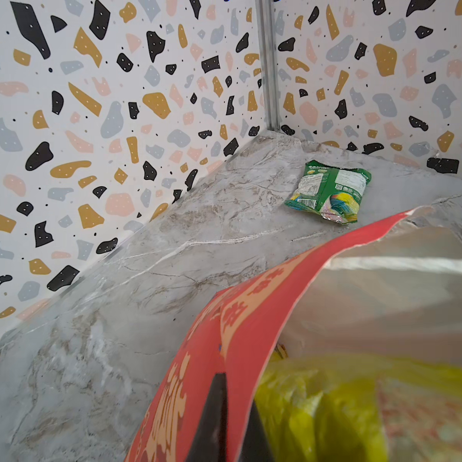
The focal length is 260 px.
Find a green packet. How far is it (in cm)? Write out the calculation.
Location: (329, 191)
Edges: (300, 179), (360, 199)
Apparent size = √((360 − 300)² + (199 − 179)²) = 63 px
Actual size ≈ 12.2 cm
Depth = focal length × actual size / apparent size = 260 × 12.2 / 63 = 50.3 cm
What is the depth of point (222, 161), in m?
0.710
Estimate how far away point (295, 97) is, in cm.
69.3
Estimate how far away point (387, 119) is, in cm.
57.5
